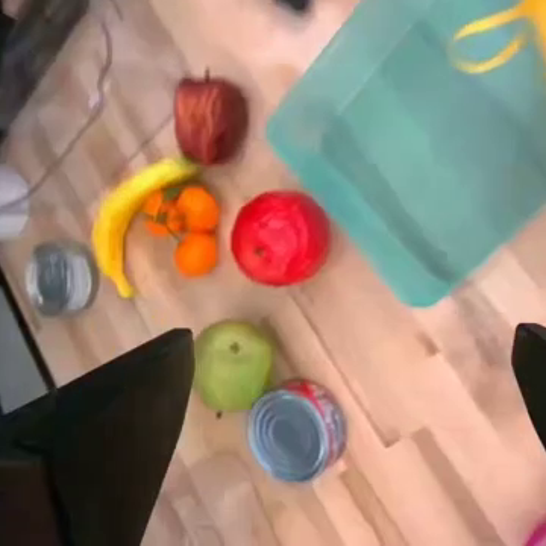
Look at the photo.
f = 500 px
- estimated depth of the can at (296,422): 421 millimetres.
